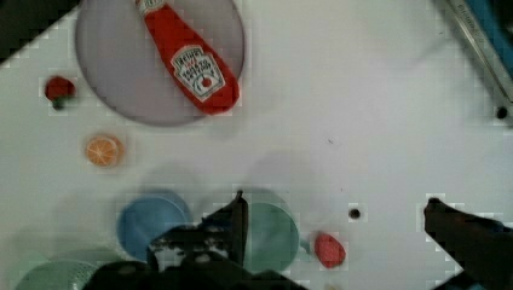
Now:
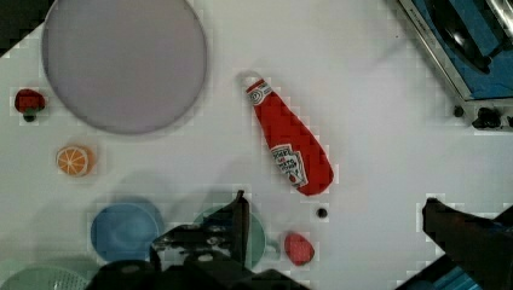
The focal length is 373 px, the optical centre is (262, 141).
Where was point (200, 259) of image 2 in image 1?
on the gripper
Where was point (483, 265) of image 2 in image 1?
on the gripper
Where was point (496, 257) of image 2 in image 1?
on the gripper
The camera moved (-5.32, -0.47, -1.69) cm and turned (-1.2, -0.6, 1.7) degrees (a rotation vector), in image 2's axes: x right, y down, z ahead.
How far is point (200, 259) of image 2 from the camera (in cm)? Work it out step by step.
Same point in image 1: it moves with the camera, so can't triangulate
Estimated depth ≈ 10.1 cm
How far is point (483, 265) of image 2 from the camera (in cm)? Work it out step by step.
Same point in image 1: it moves with the camera, so can't triangulate
Estimated depth ≈ 12.7 cm
